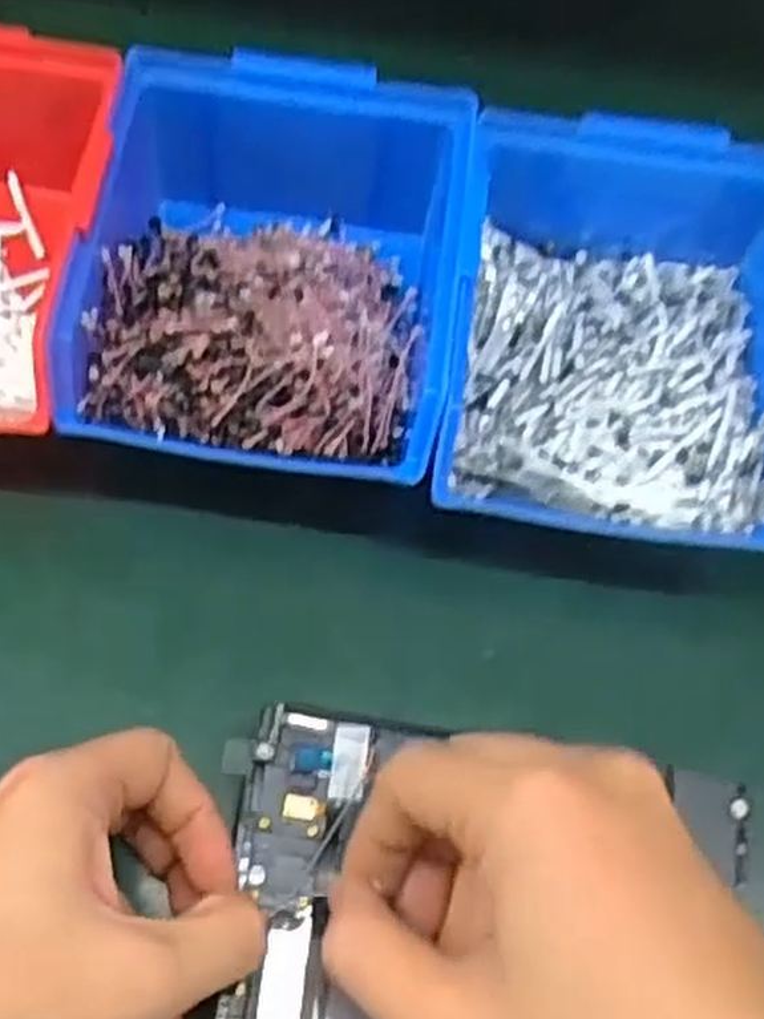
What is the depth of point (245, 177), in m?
0.330
